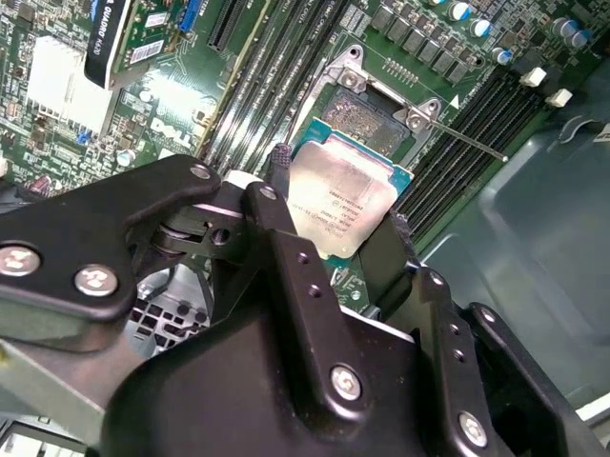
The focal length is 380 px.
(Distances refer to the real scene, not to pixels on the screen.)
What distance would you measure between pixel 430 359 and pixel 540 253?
142 mm

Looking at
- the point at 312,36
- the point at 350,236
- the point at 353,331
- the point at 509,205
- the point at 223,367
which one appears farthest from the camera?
the point at 509,205

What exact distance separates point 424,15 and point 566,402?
18.6 centimetres

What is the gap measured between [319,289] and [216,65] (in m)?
0.18

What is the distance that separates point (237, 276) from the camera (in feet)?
0.33

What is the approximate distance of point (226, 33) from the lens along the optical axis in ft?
0.66

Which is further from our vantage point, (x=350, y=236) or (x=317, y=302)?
(x=350, y=236)

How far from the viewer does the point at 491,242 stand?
224mm

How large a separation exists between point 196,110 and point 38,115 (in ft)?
0.33

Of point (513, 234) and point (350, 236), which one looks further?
point (513, 234)

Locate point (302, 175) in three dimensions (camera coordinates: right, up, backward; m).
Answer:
(0.000, 0.019, -0.140)

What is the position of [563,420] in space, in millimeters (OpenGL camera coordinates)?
(57, -43, -82)

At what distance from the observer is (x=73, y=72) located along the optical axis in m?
0.21

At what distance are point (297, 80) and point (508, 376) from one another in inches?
7.08

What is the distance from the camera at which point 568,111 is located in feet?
0.70

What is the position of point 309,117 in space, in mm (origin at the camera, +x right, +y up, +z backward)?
(4, 66, -227)

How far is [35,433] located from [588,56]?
0.44 metres

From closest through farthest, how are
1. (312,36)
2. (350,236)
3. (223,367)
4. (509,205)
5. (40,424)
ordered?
(223,367) < (350,236) < (312,36) < (509,205) < (40,424)

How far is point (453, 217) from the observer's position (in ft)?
0.85

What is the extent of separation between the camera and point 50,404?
0.192ft

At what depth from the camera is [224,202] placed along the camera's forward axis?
10.6cm

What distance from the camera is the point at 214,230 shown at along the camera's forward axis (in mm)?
105

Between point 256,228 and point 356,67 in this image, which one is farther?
point 356,67
